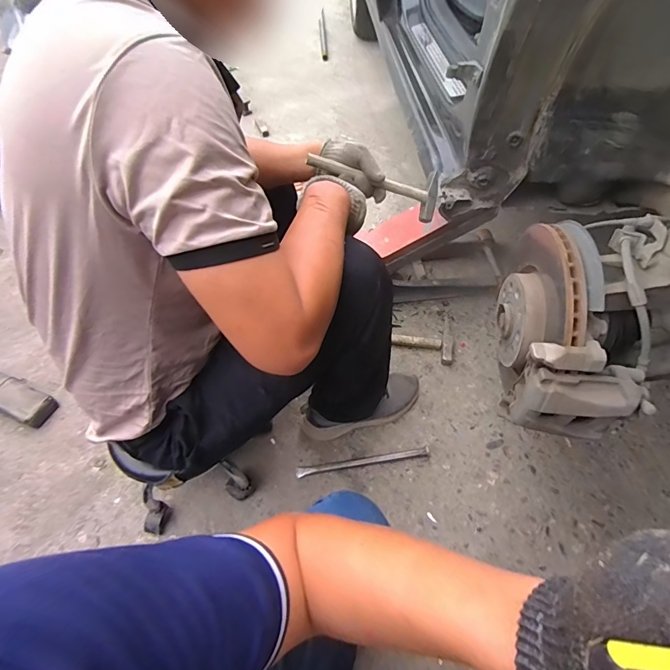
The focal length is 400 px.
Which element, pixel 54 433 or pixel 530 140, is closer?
pixel 530 140

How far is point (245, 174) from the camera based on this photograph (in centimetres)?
37.2

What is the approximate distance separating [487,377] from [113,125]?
92.2 cm

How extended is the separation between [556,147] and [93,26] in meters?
0.747

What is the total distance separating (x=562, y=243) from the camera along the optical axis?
546mm

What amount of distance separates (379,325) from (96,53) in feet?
1.428

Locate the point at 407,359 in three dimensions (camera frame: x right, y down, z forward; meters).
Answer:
(0.188, 0.063, 1.040)

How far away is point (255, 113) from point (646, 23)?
1358mm

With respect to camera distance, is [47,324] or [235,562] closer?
[235,562]

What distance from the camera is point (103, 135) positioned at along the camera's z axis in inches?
12.73

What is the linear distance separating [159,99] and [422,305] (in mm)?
910

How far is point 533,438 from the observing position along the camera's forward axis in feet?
2.971

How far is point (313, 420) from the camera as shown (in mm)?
874

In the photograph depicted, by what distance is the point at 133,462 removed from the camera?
2.302 ft

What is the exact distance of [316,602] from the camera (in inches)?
11.16

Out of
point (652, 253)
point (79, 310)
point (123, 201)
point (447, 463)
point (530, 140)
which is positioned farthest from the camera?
point (447, 463)

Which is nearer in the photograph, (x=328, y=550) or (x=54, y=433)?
(x=328, y=550)

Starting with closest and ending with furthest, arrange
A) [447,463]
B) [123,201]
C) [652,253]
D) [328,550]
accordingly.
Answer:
[328,550], [123,201], [652,253], [447,463]

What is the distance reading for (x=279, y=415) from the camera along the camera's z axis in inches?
38.06

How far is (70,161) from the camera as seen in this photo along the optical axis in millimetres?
336

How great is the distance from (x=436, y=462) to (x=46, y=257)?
0.794 meters

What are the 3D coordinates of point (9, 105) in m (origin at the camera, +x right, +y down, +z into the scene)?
(-0.271, -0.191, 0.334)

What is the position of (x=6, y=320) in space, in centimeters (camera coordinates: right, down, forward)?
(-85.0, -3.9, 103.9)
